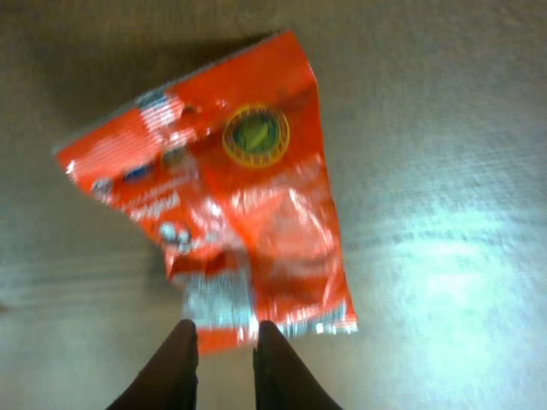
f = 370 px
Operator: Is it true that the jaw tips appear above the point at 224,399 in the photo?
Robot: yep
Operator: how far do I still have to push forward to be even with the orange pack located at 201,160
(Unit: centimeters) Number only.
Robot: 6.7
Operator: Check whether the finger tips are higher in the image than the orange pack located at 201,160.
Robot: nope
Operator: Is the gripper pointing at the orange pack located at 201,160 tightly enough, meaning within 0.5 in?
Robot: nope
